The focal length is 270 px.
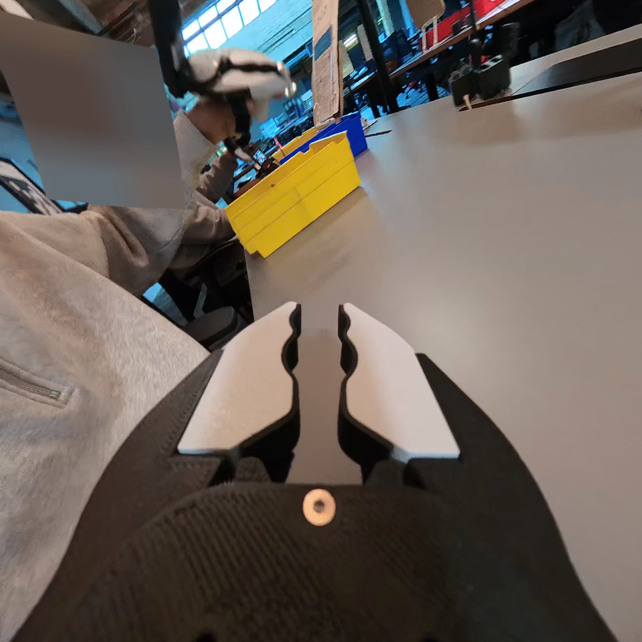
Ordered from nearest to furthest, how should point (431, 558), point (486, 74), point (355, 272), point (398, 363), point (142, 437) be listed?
point (431, 558) → point (142, 437) → point (398, 363) → point (355, 272) → point (486, 74)

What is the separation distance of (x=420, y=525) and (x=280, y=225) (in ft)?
1.849

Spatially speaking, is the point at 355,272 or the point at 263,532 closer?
the point at 263,532

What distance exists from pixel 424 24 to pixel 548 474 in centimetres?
322.0

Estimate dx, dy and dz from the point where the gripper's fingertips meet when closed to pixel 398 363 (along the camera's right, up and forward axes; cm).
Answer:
(2.7, -2.2, -5.3)

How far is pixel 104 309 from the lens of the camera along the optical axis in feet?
0.970

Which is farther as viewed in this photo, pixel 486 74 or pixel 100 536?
pixel 486 74

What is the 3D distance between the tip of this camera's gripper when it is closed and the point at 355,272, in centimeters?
21.5

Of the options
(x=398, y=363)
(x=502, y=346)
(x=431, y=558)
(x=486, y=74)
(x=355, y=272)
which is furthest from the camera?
(x=486, y=74)

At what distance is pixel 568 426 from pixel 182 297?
1.325 meters

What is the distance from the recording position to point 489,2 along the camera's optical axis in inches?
69.02

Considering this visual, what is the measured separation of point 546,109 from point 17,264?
677 mm

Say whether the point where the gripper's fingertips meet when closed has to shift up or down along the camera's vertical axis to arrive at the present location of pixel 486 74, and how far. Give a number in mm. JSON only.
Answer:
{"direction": "up", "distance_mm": 475}

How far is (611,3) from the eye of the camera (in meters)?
1.328

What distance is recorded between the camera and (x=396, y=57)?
4.034 meters

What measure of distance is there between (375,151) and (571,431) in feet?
2.670

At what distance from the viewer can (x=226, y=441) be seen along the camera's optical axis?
6.5cm

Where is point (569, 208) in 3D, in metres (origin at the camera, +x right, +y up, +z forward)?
(0.218, 0.098, 0.236)

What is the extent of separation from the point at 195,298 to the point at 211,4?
6.349m

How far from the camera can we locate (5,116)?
11.089 feet

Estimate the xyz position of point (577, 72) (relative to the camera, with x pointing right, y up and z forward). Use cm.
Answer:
(40.3, 39.1, 42.3)

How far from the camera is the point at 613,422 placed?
129mm

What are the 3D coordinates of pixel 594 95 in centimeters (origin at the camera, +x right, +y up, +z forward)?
(35.3, 29.1, 34.8)

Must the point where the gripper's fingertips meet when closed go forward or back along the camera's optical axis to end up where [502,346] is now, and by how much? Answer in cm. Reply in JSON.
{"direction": "forward", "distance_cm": 3.7}

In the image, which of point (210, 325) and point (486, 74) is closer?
point (210, 325)

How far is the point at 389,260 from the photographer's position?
32.7 cm

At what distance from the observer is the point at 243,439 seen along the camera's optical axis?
0.066 m
